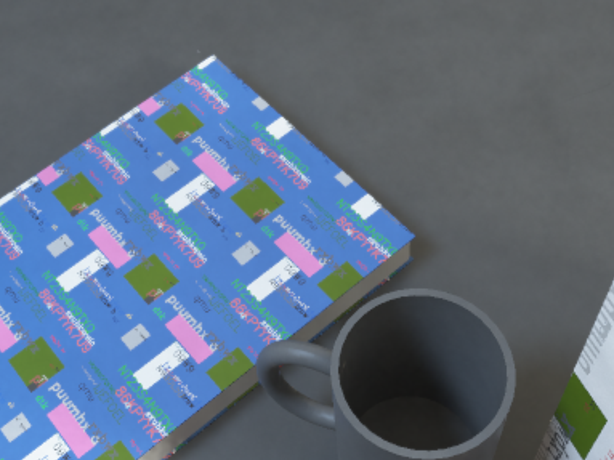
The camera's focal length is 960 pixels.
Report the depth value at the book located at [121, 305]. Give it in metres. A rough figure will do. Reply in plain English.
Around 0.48m.
what depth is the surface at [55, 185] at
Give it in metres. A rough figure will do. Reply in plain English.
That's 0.52m.
Estimate depth: the mug located at [407, 398]. Give it in metres. A rough figure will do. Reply in plain English.
Looks like 0.46m.
I want to know how far the surface at [337, 31] is from the camera. Give it in metres. A rough figure will do. Reply in plain English.
It's about 0.59m away.
What's the depth of the surface at [579, 327] in this frame? Give it in metres. A rough figure will do. Reply in plain English.
About 0.48m.
Which is more close to camera, the surface at [140, 111] or the surface at [159, 427]? Reply in plain English.
The surface at [159, 427] is the nearer one.
